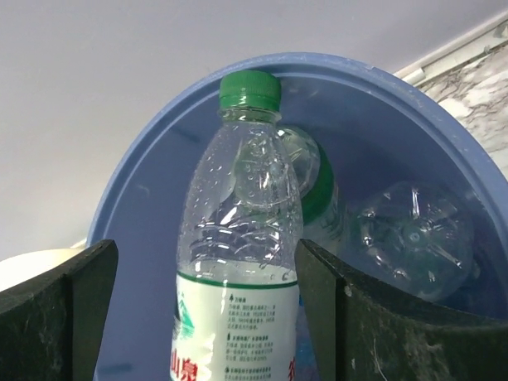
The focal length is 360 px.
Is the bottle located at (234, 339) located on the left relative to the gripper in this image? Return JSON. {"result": false}
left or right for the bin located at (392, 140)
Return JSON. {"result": "right"}
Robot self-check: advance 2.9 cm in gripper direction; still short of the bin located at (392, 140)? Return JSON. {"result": true}
